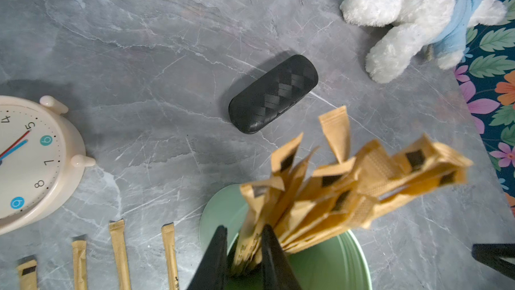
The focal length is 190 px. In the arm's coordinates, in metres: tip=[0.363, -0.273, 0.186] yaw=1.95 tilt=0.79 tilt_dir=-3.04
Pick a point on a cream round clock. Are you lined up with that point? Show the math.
Cream round clock: at (37, 159)
Where the gripper would land if it went straight down: (213, 206)
Error right in the image ≈ -0.181 m
Error up in the image ≈ 0.045 m
Image right, in the arm's axes = (cos(yaw), sin(yaw)) = (cos(1.95), sin(1.95)) = (-0.370, 0.929)
Image up, in the arm's axes = (-sin(yaw), cos(yaw)) = (-0.929, -0.370)
Move = error right × image right + error up × image up = -0.181 × (-0.370, 0.929) + 0.045 × (-0.929, -0.370) = (0.025, -0.185) m
Goal = tip + move = (0.363, -0.273) + (0.025, -0.185) = (0.388, -0.458) m
Distance to move = √(0.025² + (-0.185)²) = 0.187 m
Lined up (within 0.02 m)? 0.187 ≥ 0.02, so no
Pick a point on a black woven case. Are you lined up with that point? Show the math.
Black woven case: at (277, 90)
Where the gripper would land if it went straight down: (213, 206)
Error right in the image ≈ 0.080 m
Error up in the image ≈ 0.145 m
Image right, in the arm's axes = (cos(yaw), sin(yaw)) = (cos(1.95), sin(1.95)) = (-0.370, 0.929)
Image up, in the arm's axes = (-sin(yaw), cos(yaw)) = (-0.929, -0.370)
Move = error right × image right + error up × image up = 0.080 × (-0.370, 0.929) + 0.145 × (-0.929, -0.370) = (-0.164, 0.021) m
Goal = tip + move = (0.363, -0.273) + (-0.164, 0.021) = (0.199, -0.252) m
Distance to move = √((-0.164)² + 0.021²) = 0.165 m
Lined up (within 0.02 m)? 0.165 ≥ 0.02, so no
